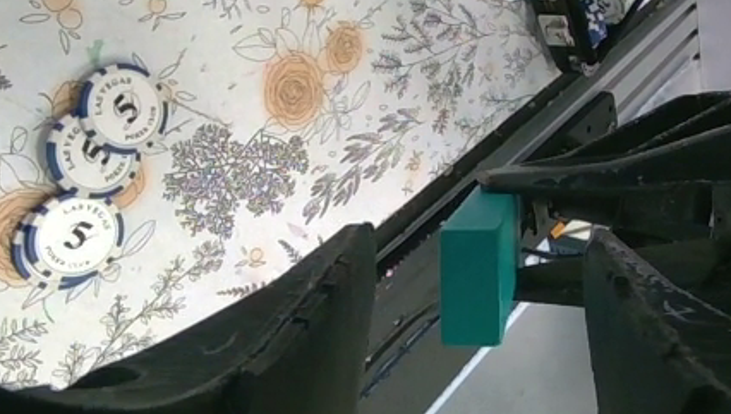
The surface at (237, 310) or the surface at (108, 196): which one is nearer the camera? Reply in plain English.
I'd say the surface at (237, 310).

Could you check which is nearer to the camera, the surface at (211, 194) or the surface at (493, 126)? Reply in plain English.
The surface at (211, 194) is closer.

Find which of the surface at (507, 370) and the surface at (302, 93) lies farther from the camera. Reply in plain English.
Looks like the surface at (507, 370).

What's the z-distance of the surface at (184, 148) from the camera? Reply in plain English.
Roughly 0.373 metres.

